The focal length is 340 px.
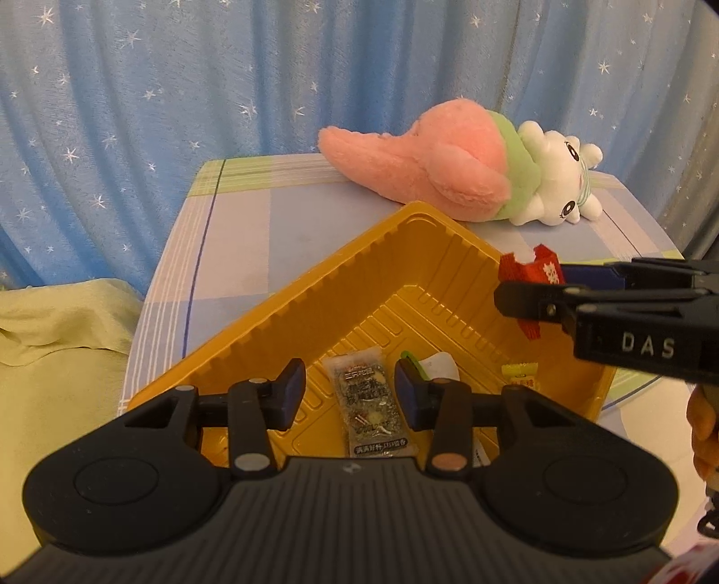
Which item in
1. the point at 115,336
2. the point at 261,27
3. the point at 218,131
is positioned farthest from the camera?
the point at 115,336

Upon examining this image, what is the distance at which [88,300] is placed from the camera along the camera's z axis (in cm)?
48.8

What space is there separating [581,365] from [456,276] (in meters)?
0.127

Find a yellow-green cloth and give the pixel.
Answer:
(57, 324)

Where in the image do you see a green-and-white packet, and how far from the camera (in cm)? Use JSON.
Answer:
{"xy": [432, 365], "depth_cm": 24.2}

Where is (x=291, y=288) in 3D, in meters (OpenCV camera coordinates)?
(-0.044, -0.002, 0.213)

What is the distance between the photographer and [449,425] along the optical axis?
0.249 ft

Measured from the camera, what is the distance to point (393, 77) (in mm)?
506

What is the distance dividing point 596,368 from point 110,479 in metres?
0.267

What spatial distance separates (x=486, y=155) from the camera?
28.8cm

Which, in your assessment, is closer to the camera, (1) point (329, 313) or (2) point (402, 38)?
(1) point (329, 313)

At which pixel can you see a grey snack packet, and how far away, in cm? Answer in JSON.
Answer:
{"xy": [366, 405], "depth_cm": 21.1}

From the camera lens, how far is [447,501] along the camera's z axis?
0.163 ft

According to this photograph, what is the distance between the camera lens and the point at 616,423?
8.91 inches

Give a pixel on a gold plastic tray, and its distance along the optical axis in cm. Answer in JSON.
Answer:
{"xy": [270, 315], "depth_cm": 20.0}

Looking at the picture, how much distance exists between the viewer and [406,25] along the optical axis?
16.87 inches

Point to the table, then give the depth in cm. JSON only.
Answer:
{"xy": [252, 234], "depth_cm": 34.7}

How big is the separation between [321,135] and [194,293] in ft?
0.751

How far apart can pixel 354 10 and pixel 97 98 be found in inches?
16.78

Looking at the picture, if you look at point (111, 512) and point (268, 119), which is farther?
point (268, 119)

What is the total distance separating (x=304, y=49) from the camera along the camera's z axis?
384mm

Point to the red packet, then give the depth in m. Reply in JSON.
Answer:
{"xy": [526, 270], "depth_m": 0.164}

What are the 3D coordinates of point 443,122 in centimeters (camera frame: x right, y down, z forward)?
(8.8, -17.4, 30.9)
